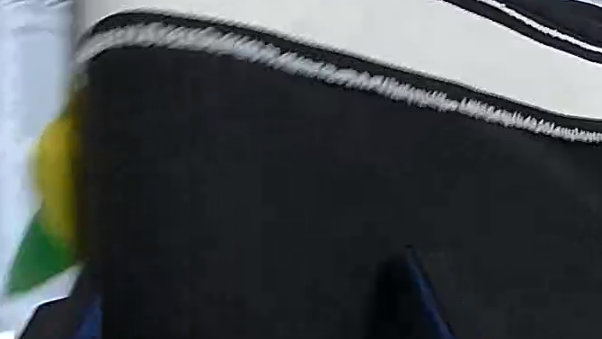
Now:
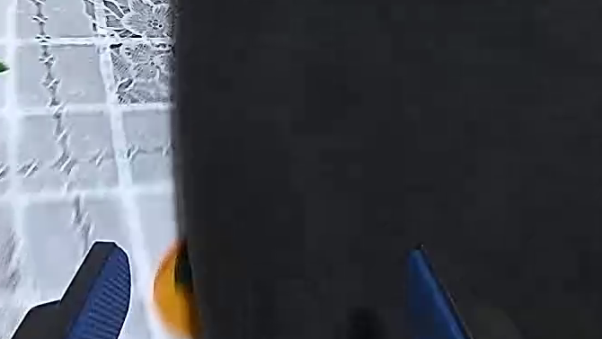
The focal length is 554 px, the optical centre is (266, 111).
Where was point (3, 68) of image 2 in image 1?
hidden
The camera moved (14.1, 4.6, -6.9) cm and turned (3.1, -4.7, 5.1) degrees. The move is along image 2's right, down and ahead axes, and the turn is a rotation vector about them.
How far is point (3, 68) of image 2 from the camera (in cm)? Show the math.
Same point in image 1: hidden, so can't triangulate
Depth by eye: about 21.5 cm
